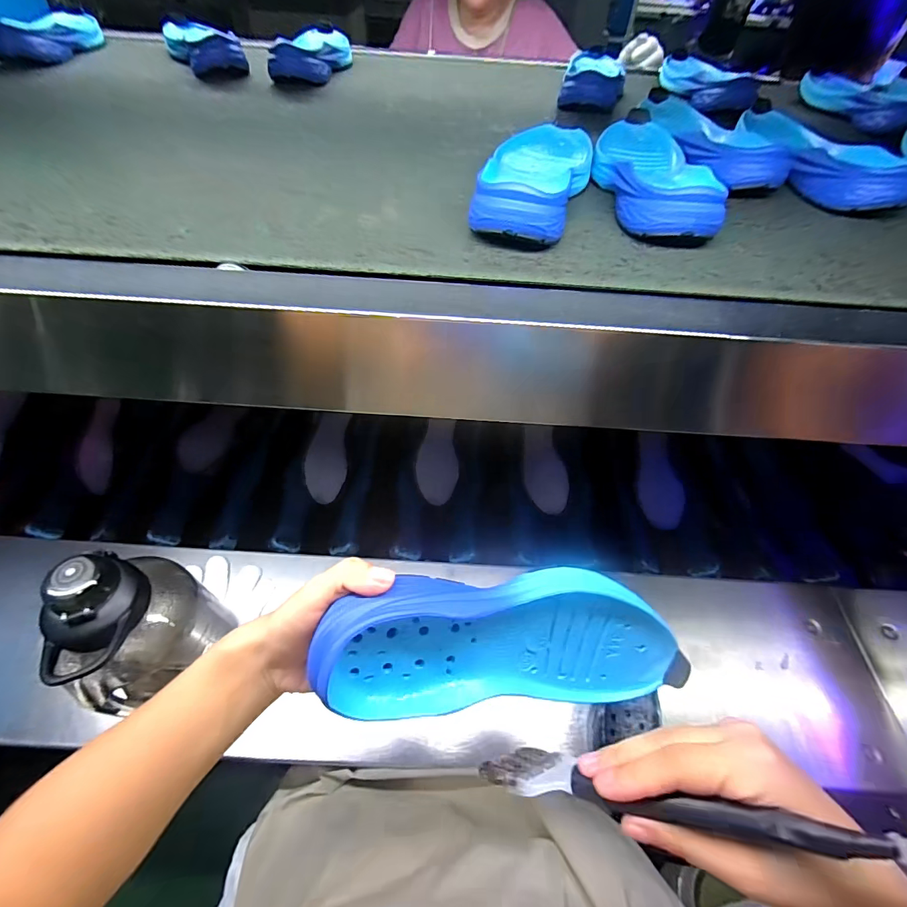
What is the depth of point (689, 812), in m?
0.20
